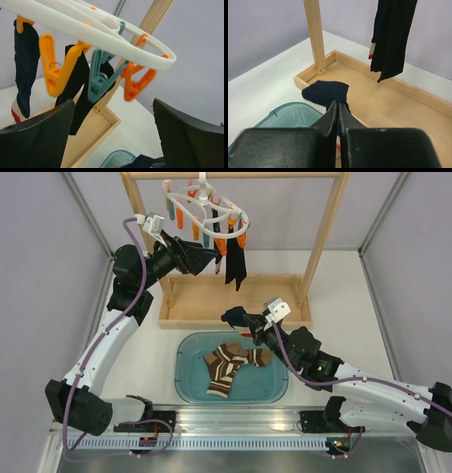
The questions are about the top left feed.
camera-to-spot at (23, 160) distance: 7.1 cm
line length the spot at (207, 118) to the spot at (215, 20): 50.3 cm
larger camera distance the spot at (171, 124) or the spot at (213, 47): the spot at (213, 47)
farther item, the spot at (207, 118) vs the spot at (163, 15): the spot at (207, 118)
